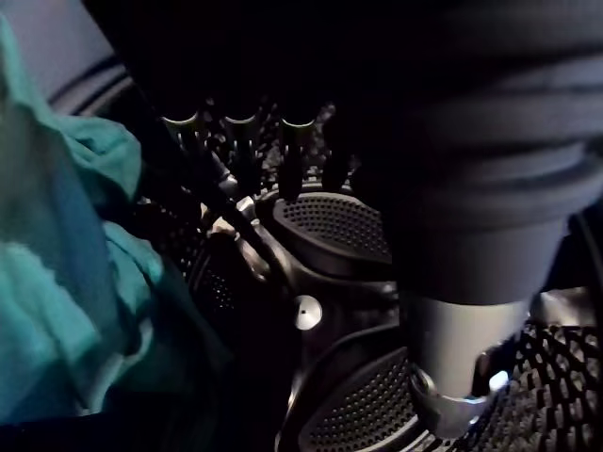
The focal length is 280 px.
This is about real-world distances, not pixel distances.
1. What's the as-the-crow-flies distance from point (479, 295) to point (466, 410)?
About 5.0 centimeters apart.
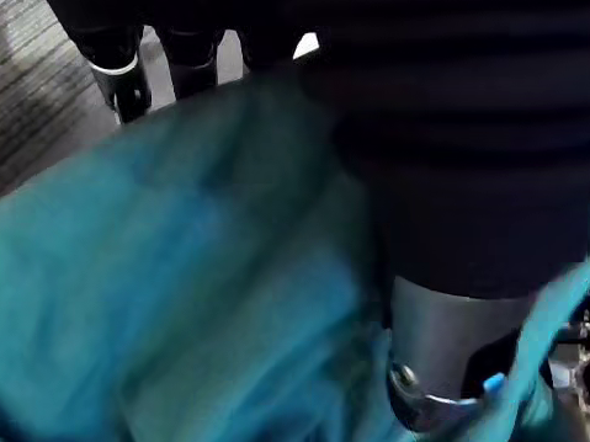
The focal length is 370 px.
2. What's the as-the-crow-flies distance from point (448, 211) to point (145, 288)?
About 6.9 centimeters apart.
